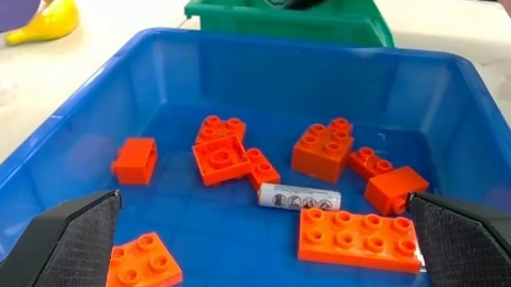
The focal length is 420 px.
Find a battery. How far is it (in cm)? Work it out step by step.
Location: (276, 196)
Endpoints: (258, 193), (341, 203)
Apparent size = √((341 − 258)² + (203 − 193)²) = 84 px
Real size ≈ 4.7 cm
Depth = focal length × real size / apparent size = 420 × 4.7 / 84 = 23.5 cm
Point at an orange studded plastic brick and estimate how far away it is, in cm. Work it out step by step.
Location: (222, 159)
Endpoints: (198, 166), (245, 153)
Apparent size = √((245 − 198)² + (166 − 153)²) = 49 px
Real size ≈ 3.1 cm
Depth = focal length × real size / apparent size = 420 × 3.1 / 49 = 26.6 cm
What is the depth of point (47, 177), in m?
0.204
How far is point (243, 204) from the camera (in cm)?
25.0
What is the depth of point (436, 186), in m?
0.261
